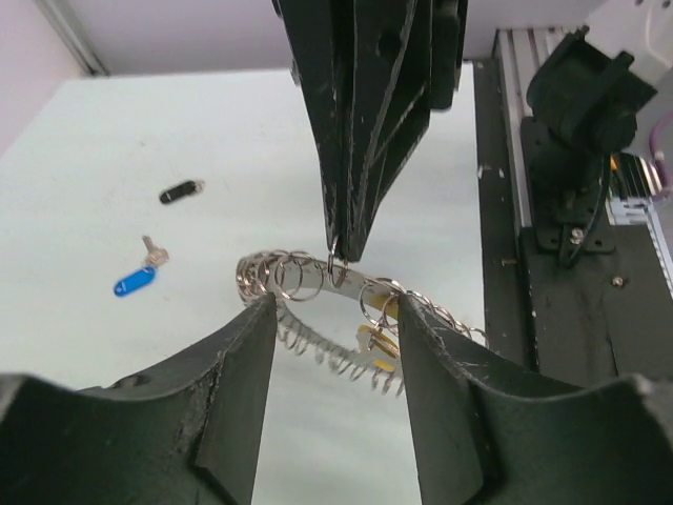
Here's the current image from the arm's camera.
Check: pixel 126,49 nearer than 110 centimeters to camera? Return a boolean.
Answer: True
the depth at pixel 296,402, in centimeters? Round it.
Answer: 35
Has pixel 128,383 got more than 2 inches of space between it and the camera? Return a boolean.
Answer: True
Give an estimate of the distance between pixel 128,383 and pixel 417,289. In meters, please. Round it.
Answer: 0.35
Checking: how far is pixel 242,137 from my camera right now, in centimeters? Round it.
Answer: 57
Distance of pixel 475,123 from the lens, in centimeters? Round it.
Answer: 53
